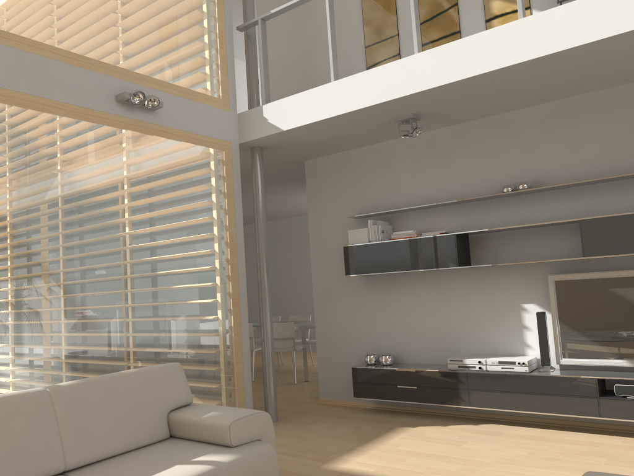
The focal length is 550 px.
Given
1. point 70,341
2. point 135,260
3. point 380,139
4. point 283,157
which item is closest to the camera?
point 70,341

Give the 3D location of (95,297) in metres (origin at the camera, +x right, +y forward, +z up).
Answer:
(-1.61, 3.98, -0.43)

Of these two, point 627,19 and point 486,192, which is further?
point 486,192

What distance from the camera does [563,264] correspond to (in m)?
4.57

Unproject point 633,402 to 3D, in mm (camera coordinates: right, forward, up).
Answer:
(2293, 3976, -1190)

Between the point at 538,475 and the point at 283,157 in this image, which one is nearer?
the point at 538,475

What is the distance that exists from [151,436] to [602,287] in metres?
3.48

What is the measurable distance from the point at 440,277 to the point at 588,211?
1409 mm

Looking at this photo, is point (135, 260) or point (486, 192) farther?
point (486, 192)

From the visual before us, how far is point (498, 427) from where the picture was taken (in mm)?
4581

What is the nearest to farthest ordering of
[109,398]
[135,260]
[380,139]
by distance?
[109,398] < [135,260] < [380,139]

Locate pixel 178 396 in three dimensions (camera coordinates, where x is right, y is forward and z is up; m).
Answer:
(-0.86, 3.40, -0.98)

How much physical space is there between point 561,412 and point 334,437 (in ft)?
5.96

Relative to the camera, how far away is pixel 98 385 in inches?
121

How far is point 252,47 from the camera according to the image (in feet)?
18.3

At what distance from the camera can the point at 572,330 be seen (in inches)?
175

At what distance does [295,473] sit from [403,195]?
2844 millimetres

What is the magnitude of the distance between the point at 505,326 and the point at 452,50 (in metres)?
2.40

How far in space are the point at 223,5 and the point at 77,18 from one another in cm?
167

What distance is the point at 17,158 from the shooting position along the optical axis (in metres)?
3.64

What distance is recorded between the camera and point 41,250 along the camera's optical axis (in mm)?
3708

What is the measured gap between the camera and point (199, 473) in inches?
105

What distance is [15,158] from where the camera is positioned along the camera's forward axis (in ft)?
11.9
